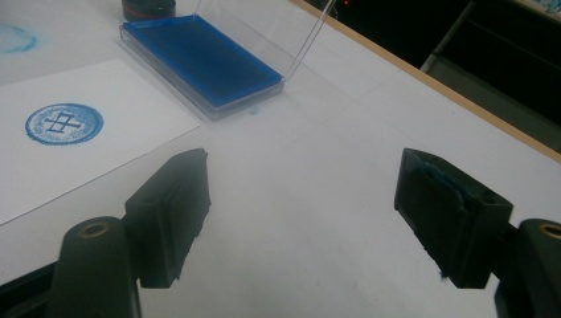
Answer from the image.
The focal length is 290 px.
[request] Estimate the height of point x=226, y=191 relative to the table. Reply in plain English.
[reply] Its height is 0.000 m.
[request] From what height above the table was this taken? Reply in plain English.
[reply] It's 0.155 m up.
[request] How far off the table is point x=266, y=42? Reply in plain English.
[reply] It's 0.019 m up.
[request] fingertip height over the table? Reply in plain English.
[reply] I'd estimate 0.075 m.
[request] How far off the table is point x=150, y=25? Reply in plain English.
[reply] Its height is 0.015 m.
